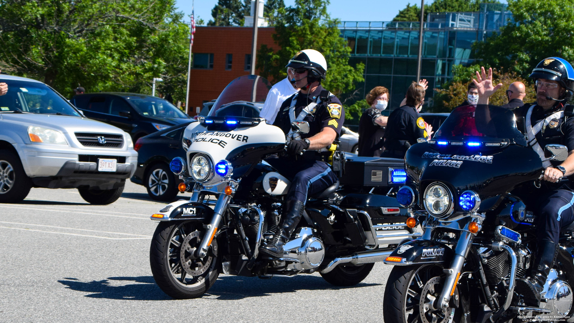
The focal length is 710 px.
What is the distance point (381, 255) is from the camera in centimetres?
607

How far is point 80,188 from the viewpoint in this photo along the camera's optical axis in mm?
11195

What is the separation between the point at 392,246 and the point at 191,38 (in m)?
40.0

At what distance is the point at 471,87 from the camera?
7.89 meters

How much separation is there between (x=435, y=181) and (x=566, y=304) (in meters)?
1.24

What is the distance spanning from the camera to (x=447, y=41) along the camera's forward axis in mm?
49969

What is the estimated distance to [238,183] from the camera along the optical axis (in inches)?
214

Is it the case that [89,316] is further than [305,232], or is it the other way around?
[305,232]

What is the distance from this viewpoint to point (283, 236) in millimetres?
5398

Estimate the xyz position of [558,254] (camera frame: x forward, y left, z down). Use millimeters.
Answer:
(4574, -1745, 597)

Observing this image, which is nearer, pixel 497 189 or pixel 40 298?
pixel 497 189

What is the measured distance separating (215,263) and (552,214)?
2448mm

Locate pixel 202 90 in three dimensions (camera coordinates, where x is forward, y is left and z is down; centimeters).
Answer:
(6362, 757, -631)

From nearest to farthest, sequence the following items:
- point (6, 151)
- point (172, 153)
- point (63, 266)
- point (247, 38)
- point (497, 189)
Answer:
point (497, 189), point (63, 266), point (6, 151), point (172, 153), point (247, 38)

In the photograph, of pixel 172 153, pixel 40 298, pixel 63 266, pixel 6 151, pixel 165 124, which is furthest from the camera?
pixel 165 124

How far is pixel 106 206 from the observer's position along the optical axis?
1122cm

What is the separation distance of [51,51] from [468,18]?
33047mm

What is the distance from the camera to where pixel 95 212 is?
33.6ft

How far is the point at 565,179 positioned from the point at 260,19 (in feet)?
186

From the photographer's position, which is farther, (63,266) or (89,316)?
(63,266)

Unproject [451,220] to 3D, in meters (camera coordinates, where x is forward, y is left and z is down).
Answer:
(4.05, -0.94, 0.34)

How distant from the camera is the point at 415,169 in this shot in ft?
14.2

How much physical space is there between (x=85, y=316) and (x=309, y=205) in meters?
2.03
